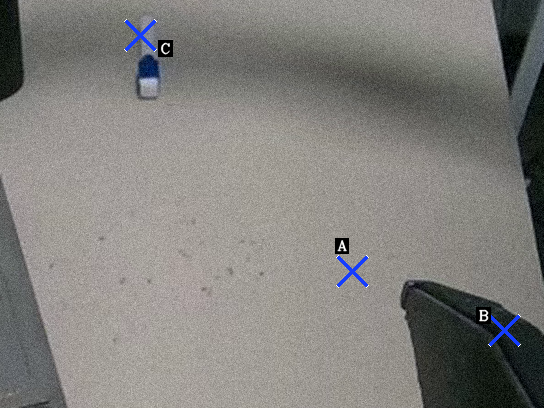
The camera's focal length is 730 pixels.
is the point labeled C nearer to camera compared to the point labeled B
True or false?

False

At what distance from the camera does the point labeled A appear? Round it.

About 30cm

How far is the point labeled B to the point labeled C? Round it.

About 42cm

